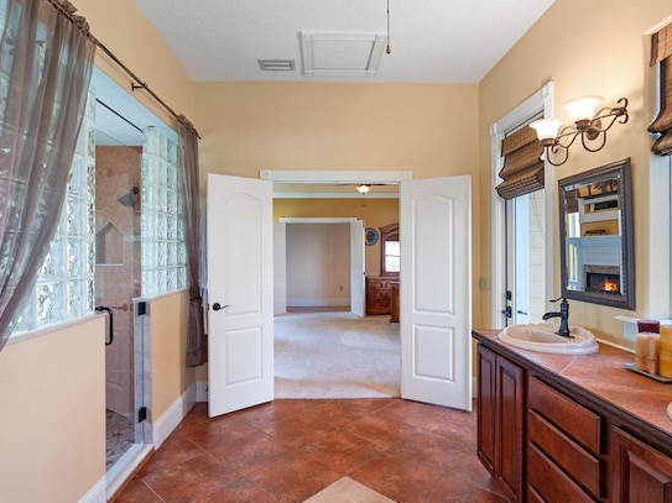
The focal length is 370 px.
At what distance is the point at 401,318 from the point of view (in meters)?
3.63

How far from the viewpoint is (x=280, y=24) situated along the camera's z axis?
8.68ft

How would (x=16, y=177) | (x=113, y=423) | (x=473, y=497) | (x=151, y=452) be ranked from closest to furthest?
(x=16, y=177) < (x=473, y=497) < (x=151, y=452) < (x=113, y=423)

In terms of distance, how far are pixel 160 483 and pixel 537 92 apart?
3.68 meters

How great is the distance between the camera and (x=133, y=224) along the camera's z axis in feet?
9.76

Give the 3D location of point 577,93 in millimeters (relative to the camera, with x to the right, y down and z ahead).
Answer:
(1498, -985, 2260)

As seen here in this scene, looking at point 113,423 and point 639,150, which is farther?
point 113,423

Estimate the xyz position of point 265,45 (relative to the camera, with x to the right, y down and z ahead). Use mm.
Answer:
(-569, -1672, 2923)

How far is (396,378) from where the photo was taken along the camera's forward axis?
4.20 meters

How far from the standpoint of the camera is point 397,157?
12.0 feet

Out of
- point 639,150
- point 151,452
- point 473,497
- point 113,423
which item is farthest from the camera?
point 113,423

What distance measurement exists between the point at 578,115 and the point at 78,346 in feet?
9.46

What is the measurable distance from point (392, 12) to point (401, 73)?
91 cm

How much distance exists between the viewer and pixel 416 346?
3.54 m

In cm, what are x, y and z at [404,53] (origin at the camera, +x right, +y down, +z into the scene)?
(58, -168, 306)

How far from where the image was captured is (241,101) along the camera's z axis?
141 inches

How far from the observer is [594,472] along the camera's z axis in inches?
53.0

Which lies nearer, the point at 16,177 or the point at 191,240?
the point at 16,177

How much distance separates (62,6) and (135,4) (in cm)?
101

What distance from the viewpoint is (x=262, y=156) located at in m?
3.61

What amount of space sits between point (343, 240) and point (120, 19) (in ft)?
26.0

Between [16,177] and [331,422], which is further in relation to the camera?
[331,422]

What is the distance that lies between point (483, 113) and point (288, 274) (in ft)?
23.5
